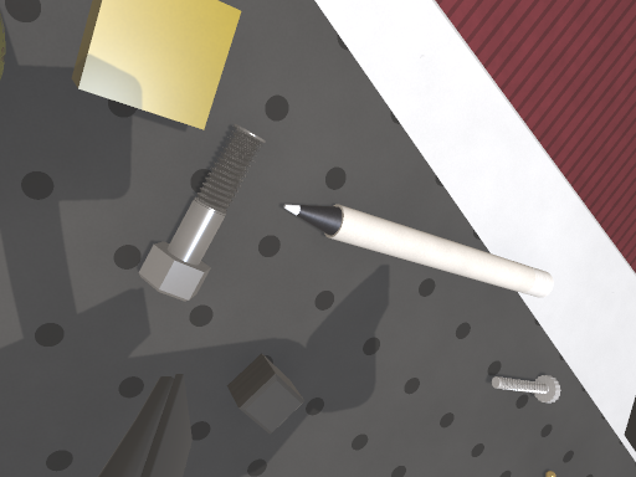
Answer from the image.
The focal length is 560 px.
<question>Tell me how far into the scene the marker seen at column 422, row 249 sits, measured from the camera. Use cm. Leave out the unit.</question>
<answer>22.7</answer>
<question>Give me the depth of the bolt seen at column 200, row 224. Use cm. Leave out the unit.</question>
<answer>18.2</answer>
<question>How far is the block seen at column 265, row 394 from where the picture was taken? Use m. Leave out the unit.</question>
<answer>0.211</answer>
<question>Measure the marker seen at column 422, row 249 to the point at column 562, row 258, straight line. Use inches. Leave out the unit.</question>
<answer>4.0</answer>
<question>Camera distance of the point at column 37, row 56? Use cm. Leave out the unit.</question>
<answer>16.1</answer>
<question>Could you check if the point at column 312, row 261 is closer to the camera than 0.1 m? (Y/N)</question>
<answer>N</answer>
